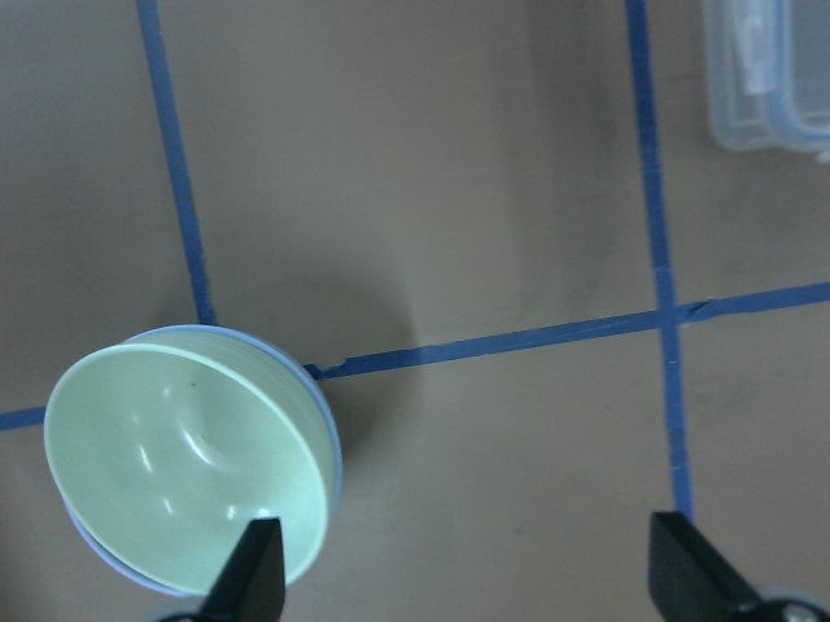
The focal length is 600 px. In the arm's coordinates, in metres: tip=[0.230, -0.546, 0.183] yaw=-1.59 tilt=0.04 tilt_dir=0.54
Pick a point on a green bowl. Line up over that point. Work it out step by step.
Green bowl: pixel (186, 433)
Going straight down, the gripper lands at: (446, 392)
Gap right in the picture ≈ -0.141 m
Gap up in the picture ≈ -0.017 m
Picture right, in the arm's axes = (cos(yaw), sin(yaw)) = (cos(-1.59), sin(-1.59)) = (-0.019, -1.000)
Picture up, in the arm's axes = (-sin(yaw), cos(yaw)) = (1.000, -0.019)
Move = gap right · picture right + gap up · picture up = -0.141 · (-0.019, -1.000) + (-0.017) · (1.000, -0.019) = (-0.014, 0.141) m
Goal = tip + move = (0.230, -0.546) + (-0.014, 0.141) = (0.216, -0.405) m
Distance to move = √((-0.014)² + 0.141²) = 0.142 m
Lined up before the move (within 0.02 m)? 0.142 ≥ 0.02, so no
